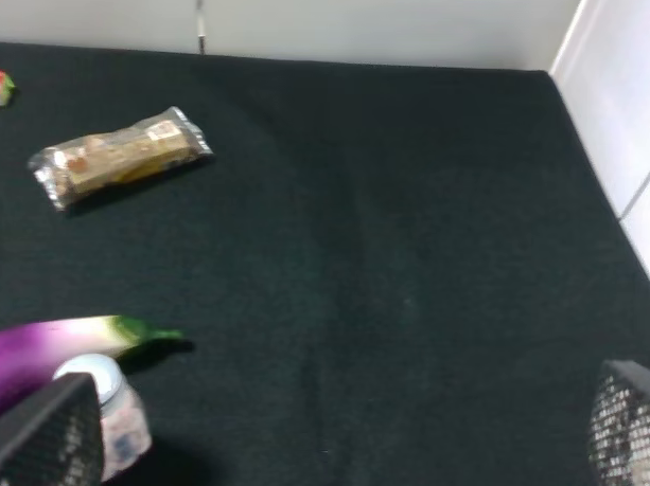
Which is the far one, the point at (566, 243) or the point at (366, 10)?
The point at (366, 10)
